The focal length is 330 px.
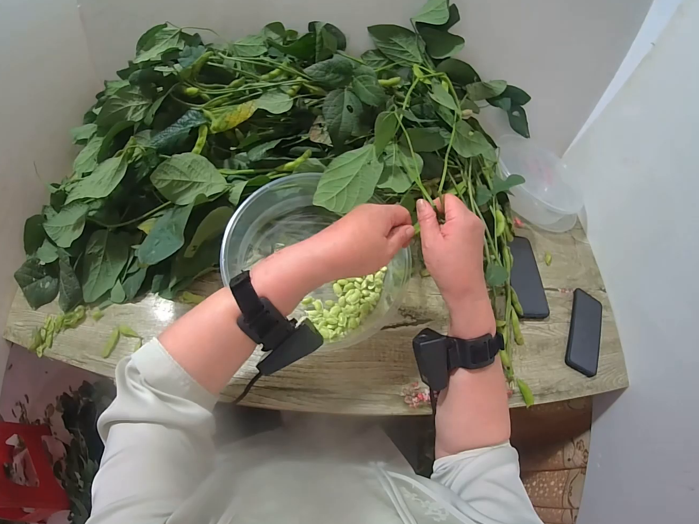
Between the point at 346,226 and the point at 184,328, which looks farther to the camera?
the point at 346,226

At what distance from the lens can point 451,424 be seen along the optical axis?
1.120 ft

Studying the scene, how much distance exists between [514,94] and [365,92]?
404 millimetres

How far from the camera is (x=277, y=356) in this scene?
1.021 feet

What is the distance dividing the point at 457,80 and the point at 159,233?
60.8 cm

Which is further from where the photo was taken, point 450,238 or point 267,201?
point 267,201

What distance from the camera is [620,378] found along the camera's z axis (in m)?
0.449

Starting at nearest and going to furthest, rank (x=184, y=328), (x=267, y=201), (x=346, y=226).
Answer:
(x=184, y=328) < (x=346, y=226) < (x=267, y=201)

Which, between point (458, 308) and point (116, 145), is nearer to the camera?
point (458, 308)

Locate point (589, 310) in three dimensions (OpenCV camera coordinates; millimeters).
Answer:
(469, 92, 507)

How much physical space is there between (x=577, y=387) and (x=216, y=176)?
0.680 m

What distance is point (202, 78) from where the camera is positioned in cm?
48.0

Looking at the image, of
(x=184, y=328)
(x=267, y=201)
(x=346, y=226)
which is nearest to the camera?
(x=184, y=328)

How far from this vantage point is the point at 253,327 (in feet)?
0.902

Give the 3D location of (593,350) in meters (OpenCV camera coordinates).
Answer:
(0.448, 0.160, 0.460)

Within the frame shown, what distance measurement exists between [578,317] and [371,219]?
1.535 ft

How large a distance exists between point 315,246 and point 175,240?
204mm

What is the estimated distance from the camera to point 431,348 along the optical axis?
34.1cm

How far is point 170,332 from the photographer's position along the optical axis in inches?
10.20

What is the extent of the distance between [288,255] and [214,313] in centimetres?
8.3

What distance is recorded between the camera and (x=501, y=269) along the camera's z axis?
0.457 m

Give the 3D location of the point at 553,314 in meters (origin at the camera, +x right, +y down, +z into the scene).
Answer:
(0.366, 0.094, 0.499)

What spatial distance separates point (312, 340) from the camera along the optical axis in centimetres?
31.2
